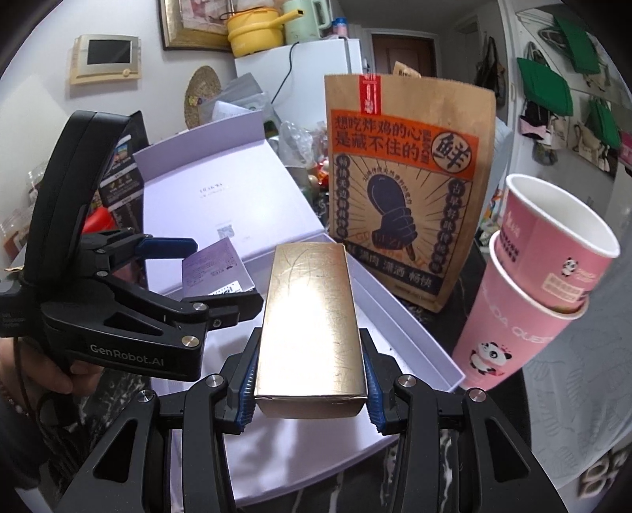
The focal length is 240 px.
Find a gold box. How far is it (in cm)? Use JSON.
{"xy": [310, 369], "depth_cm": 8.7}
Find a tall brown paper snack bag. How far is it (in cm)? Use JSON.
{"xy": [411, 145], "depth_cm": 16.9}
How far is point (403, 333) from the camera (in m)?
0.197
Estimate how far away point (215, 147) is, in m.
0.339
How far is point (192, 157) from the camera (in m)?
0.332
